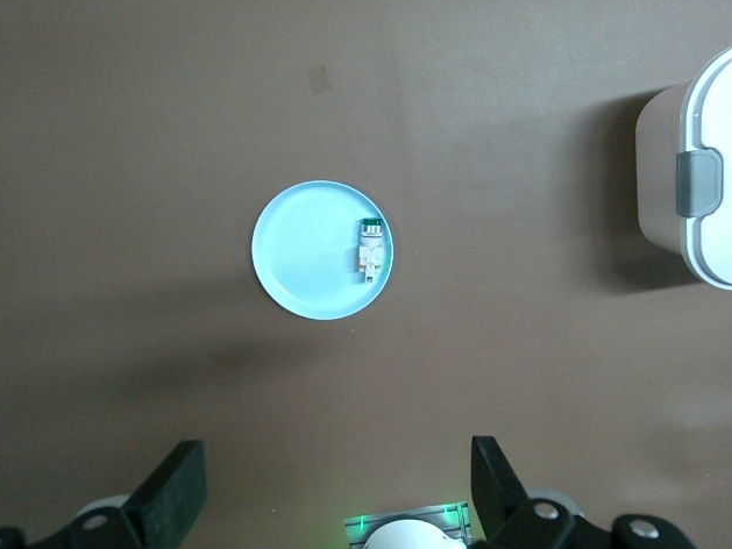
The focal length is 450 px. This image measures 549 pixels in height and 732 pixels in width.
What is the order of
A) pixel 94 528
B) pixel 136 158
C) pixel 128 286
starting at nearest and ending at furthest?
pixel 94 528 → pixel 136 158 → pixel 128 286

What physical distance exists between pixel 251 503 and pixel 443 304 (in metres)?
0.43

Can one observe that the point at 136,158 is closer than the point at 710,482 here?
Yes

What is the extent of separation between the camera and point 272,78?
1.826 feet

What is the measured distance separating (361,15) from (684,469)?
31.22 inches

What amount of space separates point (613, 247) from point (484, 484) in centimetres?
56.3

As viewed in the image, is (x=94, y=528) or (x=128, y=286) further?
(x=128, y=286)

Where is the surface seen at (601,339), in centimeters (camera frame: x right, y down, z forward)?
(33.2, 9.1, 63.0)

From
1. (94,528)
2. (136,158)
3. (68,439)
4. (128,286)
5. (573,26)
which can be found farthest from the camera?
(68,439)

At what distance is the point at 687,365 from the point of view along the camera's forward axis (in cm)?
63.7

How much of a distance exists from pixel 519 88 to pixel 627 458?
0.56 meters

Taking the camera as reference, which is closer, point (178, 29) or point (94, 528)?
point (94, 528)

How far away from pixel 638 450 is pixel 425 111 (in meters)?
0.59

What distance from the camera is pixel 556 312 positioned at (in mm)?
622

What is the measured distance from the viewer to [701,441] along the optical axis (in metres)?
0.66

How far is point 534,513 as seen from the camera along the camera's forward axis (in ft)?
0.34

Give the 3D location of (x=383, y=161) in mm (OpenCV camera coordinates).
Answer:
(22, -145, 578)

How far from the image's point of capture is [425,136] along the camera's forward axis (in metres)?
0.57

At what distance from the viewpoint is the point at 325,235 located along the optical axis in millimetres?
599

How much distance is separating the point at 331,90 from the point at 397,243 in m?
0.21

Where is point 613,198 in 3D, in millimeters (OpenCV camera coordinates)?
(324, -100, 585)

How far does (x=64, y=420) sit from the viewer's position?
66.9cm

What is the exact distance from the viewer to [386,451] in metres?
0.68
